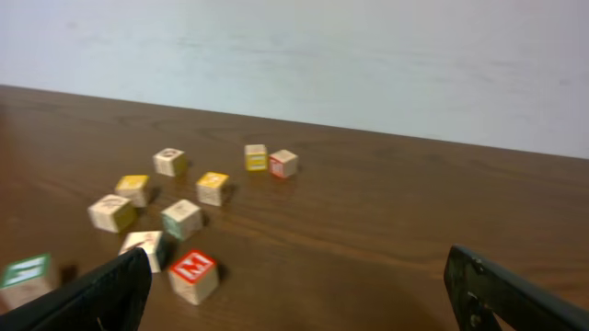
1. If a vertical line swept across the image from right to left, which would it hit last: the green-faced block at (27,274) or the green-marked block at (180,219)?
The green-faced block
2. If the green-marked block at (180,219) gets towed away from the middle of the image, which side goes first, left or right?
Left
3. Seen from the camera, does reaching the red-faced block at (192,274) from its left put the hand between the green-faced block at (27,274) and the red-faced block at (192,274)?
Yes
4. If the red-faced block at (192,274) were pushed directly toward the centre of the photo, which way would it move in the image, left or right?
Right
